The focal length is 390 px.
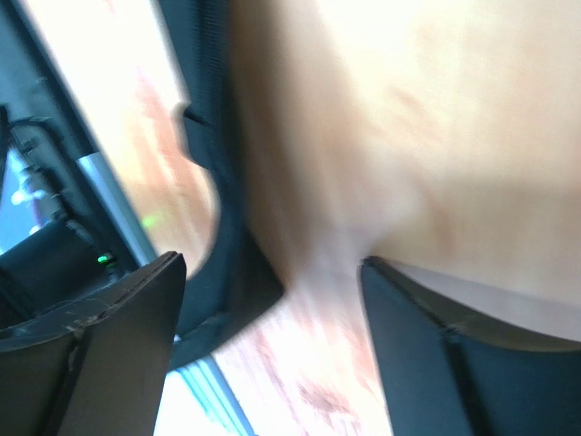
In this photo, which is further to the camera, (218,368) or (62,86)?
(218,368)

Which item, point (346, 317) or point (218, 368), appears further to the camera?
point (218, 368)

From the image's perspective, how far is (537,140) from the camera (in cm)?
9.5

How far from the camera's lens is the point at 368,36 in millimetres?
101

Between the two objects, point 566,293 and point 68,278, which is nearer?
point 566,293

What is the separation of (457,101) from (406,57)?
1.7 centimetres

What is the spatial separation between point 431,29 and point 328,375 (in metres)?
0.197

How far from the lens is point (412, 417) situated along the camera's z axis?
0.096 metres

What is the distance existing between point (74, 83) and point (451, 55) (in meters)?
0.181

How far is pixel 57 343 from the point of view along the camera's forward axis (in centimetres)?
6.5

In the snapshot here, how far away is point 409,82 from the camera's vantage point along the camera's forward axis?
4.05 inches

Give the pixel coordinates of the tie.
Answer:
(232,263)

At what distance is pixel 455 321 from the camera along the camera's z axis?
0.083 m

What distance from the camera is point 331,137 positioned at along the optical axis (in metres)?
0.127

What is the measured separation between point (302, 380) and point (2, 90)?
0.886 feet

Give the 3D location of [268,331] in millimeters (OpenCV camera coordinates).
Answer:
(-14, 71, 243)

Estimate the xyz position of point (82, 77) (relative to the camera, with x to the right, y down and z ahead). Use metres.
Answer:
(-0.102, -0.069, 0.185)

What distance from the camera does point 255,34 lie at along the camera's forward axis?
4.68 inches
